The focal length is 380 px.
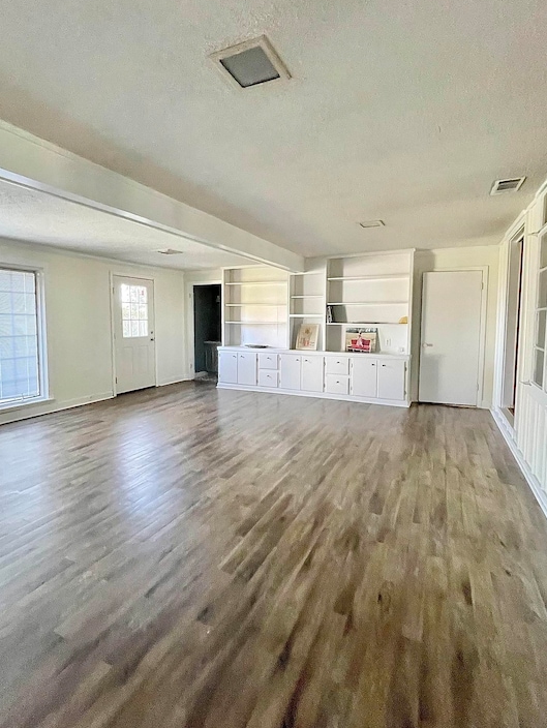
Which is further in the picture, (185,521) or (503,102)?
(185,521)

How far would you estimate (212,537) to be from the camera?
8.41 feet

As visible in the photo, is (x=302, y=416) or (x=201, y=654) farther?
(x=302, y=416)

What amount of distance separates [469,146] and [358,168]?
72 centimetres

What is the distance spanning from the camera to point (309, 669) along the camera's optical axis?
1.63m

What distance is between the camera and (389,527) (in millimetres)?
2691

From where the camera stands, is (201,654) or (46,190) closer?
(201,654)

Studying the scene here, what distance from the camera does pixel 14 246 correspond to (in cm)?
510

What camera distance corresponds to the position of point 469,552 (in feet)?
7.92

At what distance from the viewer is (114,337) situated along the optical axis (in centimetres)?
682

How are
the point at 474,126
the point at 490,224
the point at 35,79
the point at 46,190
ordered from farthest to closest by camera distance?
the point at 490,224 → the point at 46,190 → the point at 474,126 → the point at 35,79

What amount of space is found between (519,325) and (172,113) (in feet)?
14.8

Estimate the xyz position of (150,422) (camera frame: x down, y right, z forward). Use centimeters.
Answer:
(79, -170, 530)

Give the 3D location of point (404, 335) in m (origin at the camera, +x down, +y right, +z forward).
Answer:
(-0.50, 2.23, 6.43)

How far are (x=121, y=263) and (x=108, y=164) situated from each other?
4.43m

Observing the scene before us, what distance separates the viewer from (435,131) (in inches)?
83.9

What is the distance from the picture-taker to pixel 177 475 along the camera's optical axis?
3543 millimetres

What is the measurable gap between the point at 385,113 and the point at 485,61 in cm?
51

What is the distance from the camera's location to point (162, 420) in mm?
5409

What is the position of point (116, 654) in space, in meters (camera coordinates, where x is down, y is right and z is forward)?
(1.24, -0.68, 1.71)

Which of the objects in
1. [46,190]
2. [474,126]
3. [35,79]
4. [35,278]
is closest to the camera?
[35,79]

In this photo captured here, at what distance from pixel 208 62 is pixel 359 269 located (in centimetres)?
548

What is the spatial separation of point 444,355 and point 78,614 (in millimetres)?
5851
